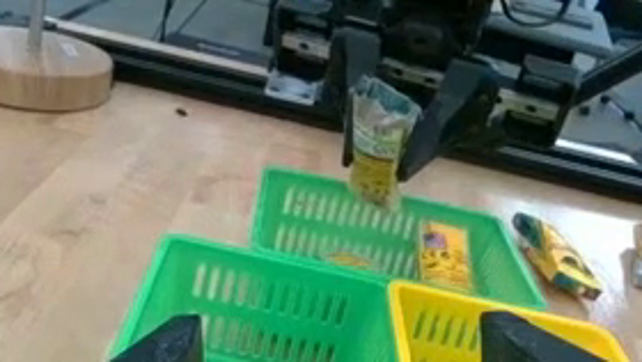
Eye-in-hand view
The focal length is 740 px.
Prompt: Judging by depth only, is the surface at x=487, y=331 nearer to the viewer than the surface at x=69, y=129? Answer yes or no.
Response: yes

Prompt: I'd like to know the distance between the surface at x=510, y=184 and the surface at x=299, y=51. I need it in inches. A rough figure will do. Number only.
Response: 13

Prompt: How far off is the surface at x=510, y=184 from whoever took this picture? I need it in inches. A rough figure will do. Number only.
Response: 29

